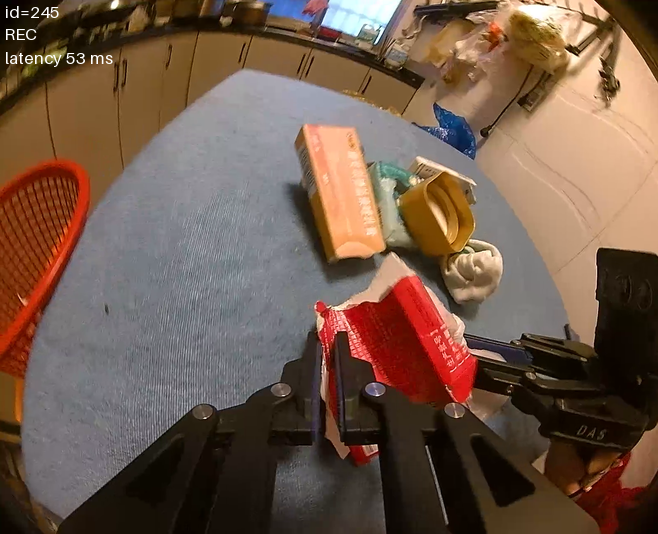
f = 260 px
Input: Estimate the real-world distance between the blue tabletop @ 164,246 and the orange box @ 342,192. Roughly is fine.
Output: 5 inches
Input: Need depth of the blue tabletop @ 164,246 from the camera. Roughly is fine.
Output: 5 inches
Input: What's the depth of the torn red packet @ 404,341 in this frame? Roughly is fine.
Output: 4 inches
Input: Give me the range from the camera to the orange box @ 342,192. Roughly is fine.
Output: 7 inches
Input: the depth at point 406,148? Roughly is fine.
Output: 16 inches
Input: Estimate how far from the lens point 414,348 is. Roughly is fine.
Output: 4 inches
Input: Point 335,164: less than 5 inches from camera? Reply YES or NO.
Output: NO
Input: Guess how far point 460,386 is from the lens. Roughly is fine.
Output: 4 inches
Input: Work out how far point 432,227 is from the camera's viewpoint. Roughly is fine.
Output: 8 inches
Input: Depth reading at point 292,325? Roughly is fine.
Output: 5 inches
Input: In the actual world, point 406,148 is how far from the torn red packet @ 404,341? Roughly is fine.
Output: 15 inches
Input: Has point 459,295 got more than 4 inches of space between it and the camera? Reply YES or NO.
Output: YES
